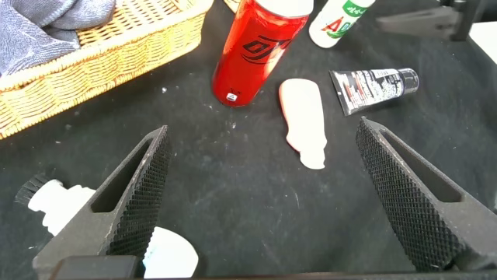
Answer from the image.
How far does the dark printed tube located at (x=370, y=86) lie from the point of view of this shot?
374 mm
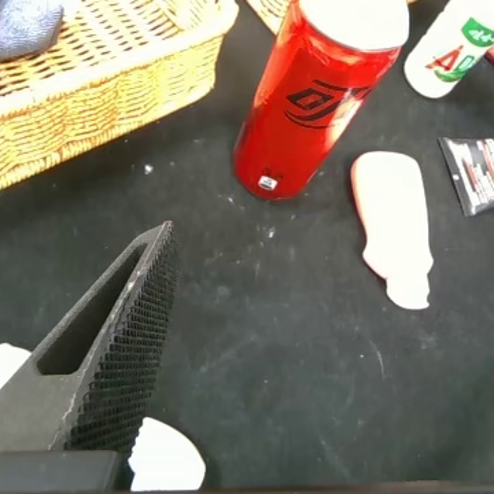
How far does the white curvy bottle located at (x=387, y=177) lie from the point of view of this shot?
323 mm
